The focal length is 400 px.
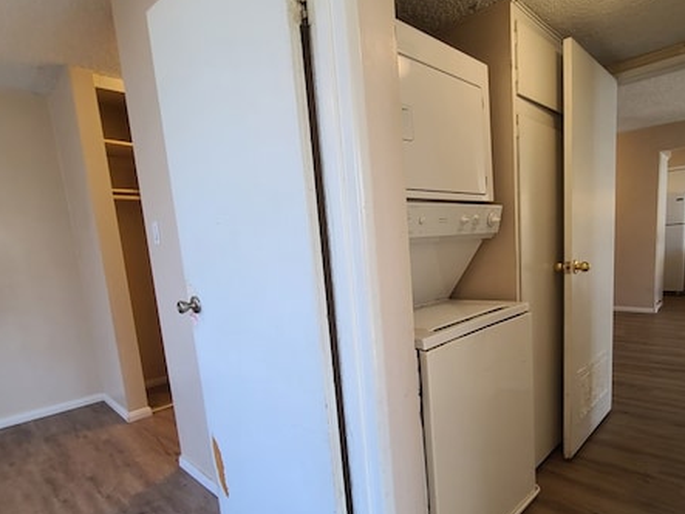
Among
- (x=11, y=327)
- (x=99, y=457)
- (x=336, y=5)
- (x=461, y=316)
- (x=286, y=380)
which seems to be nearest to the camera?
(x=336, y=5)

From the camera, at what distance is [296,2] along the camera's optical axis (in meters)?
1.01

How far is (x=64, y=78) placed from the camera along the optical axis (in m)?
2.80

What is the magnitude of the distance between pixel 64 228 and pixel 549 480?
3.55 meters

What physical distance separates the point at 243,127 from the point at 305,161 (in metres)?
0.25

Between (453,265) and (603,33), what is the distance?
1.40 meters

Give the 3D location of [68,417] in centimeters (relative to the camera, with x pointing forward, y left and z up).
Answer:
(308, 191, -116)

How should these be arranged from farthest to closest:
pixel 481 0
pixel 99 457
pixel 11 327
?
pixel 11 327 → pixel 99 457 → pixel 481 0

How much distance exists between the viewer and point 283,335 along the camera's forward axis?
1.12 meters

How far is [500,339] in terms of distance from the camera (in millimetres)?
1321

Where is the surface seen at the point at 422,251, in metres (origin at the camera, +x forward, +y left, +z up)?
(1.45, -0.30, 0.01)

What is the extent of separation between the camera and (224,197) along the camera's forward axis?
1260 millimetres

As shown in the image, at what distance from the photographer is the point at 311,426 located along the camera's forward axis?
1.08 metres

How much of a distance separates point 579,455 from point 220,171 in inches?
78.9

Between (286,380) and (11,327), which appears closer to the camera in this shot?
(286,380)

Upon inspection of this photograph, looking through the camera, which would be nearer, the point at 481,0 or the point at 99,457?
the point at 481,0

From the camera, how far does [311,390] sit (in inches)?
41.7

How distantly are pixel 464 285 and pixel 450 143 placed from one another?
2.16 feet

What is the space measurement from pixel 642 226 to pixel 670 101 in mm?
1647

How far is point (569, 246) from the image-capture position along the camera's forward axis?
66.5 inches

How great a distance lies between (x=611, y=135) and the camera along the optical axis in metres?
2.05

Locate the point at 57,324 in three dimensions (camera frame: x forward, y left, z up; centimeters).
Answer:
(323, 202, -52)
